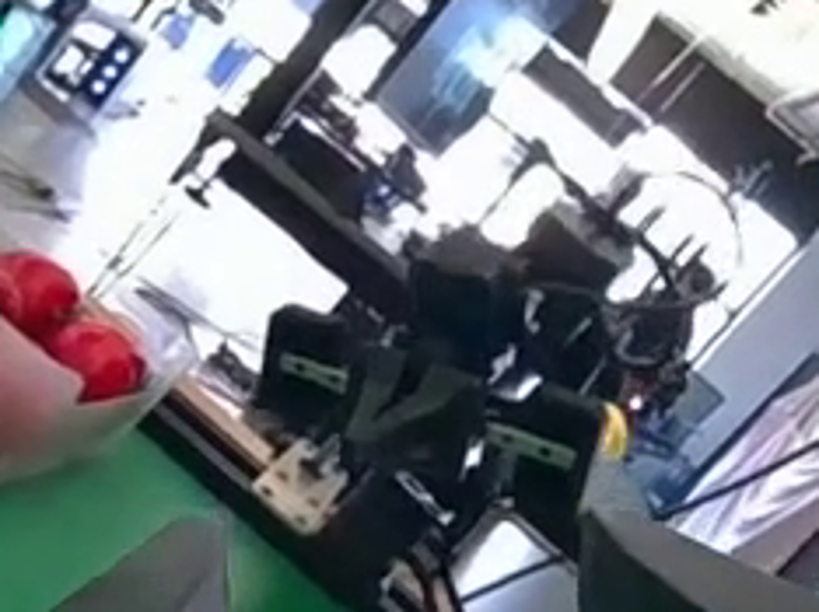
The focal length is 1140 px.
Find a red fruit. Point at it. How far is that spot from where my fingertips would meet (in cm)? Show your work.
Where the fingertips would meet: at (398, 579), depth ≈ 11.0 cm
Red fruit: at (110, 351), depth ≈ 64.4 cm
Ahead = object depth − fingertip depth = 64.4 − 11.0 = 53.4 cm
Right of the fingertips ≈ -11.3 cm
Down from the fingertips ≈ -3.6 cm
Distance = √(ahead² + right² + down²) = √(53.4² + (-11.3)² + (-3.6)²) = 54.7 cm
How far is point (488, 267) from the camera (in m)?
0.575
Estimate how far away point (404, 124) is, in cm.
146.3
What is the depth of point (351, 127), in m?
1.434
